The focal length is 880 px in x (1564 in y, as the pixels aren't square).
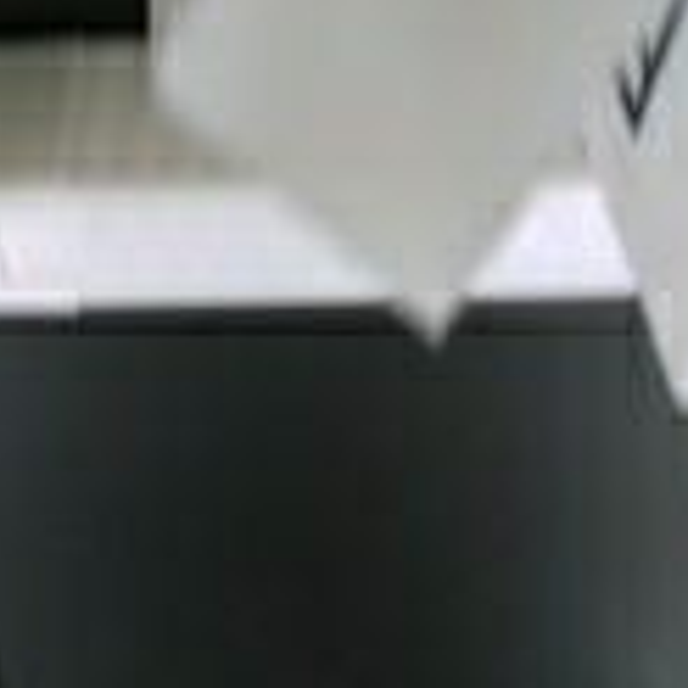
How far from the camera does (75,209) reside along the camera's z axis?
0.189 m

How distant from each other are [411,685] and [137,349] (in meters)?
0.139

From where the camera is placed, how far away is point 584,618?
0.320 meters

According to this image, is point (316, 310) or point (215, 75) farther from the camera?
point (316, 310)

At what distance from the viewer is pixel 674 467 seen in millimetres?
282

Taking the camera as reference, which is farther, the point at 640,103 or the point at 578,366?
the point at 578,366

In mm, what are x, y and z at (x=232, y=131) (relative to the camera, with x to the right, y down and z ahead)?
(-11, -12, 87)

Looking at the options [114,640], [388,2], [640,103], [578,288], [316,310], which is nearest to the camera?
[388,2]

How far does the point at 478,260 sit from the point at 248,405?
175 mm

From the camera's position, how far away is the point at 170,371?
259 mm

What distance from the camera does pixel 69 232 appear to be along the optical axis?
191 millimetres

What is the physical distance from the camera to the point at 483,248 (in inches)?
3.82

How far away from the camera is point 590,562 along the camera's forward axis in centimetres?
30.5

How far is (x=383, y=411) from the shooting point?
0.880ft

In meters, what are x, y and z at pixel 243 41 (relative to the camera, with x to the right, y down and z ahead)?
(-0.009, -0.016, 0.082)

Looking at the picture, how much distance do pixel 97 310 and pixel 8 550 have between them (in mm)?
81

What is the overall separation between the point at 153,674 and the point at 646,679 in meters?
0.185

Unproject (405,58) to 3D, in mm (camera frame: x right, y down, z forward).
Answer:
(6, -15, 84)

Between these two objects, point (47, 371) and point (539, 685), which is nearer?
point (47, 371)

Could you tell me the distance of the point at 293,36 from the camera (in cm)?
8.2

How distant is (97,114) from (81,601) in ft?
0.474

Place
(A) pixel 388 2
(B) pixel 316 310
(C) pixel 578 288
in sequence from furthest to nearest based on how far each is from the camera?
(B) pixel 316 310, (C) pixel 578 288, (A) pixel 388 2

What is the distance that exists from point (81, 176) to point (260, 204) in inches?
1.54
